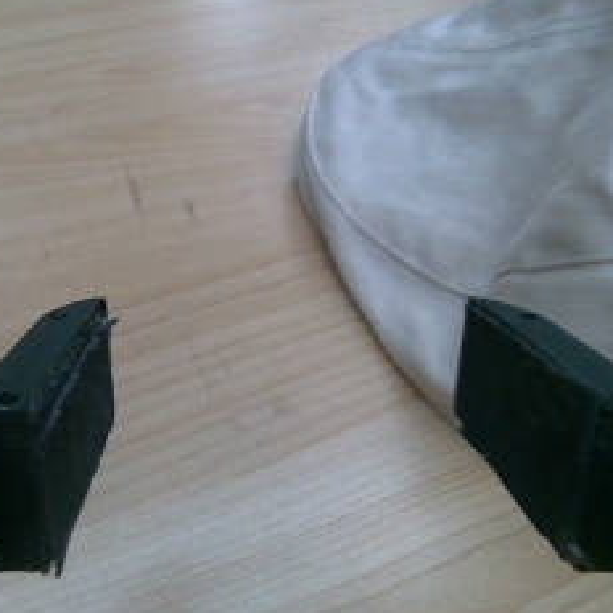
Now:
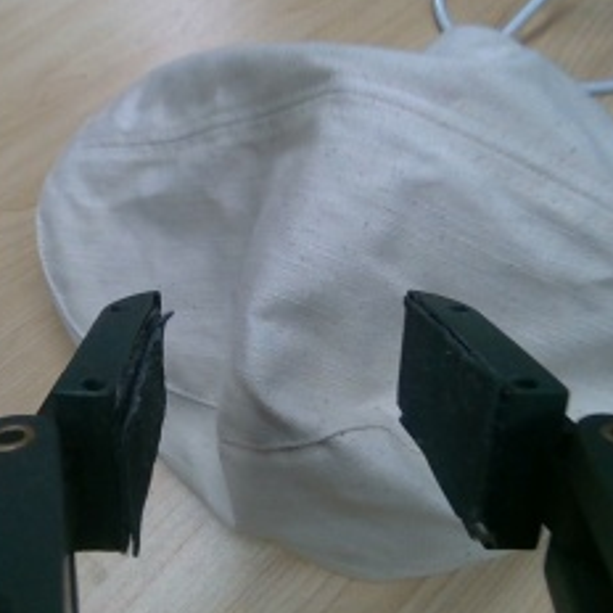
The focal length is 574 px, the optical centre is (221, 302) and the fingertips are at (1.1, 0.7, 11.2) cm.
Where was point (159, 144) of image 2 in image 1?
[471, 52]
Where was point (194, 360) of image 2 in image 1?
[449, 241]
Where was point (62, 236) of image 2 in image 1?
[338, 110]
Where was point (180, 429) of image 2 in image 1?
[408, 304]
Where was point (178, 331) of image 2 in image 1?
[439, 213]
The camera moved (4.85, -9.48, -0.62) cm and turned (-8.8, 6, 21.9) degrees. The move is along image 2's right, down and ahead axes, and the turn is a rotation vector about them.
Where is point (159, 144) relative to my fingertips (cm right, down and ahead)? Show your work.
Same point in image 1: (471, 52)
Lens distortion: small
Without the rotation = (471, 52) rotated by (8.8, -6, -21.9) degrees = (290, -121)
Disparity in y = -121 - 144 = -265 px
Pixels from centre = -121 - 302 = -423 px
Depth = (focal length * move down - pixels from centre * move ahead) / disparity = (574 * (-9.48) - (-423) * (-0.62)) / (-265) = (-5441.52 - 262.26) / (-265) = -5703.78 / (-265) = 21.5 cm
Right of the camera = (x - centre x) * depth / focal length = (159 - 221) * 21.5 / 574 = -2.3 cm
Down from the camera = (y - centre y) * depth / focal length = (144 - 302) * 21.5 / 574 = -5.9 cm
Offset = (right, down, depth) - fingertips = (-2.3, -5.9, 21.5) - (1.1, 0.7, 11.2) = (-3.4, -6.6, 10.3) cm
Would the fingertips close on that exact spot? no
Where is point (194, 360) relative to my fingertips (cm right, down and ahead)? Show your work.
Same point in image 1: (449, 241)
Lens distortion: small
Without the rotation = (449, 241) rotated by (8.8, -6, -21.9) degrees = (335, 84)
Disparity in y = 84 - 360 = -276 px
Pixels from centre = 84 - 302 = -218 px
Depth = (focal length * move down - pixels from centre * move ahead) / disparity = (574 * (-9.48) - (-218) * (-0.62)) / (-276) = (-5441.52 - 135.16) / (-276) = -5576.68 / (-276) = 20.2 cm
Right of the camera = (x - centre x) * depth / focal length = (194 - 221) * 20.2 / 574 = -1.0 cm
Down from the camera = (y - centre y) * depth / focal length = (360 - 302) * 20.2 / 574 = 2.0 cm
Offset = (right, down, depth) - fingertips = (-1.0, 2.0, 20.2) - (1.1, 0.7, 11.2) = (-2.1, 1.3, 9.0) cm
Would the fingertips close on that exact spot? no
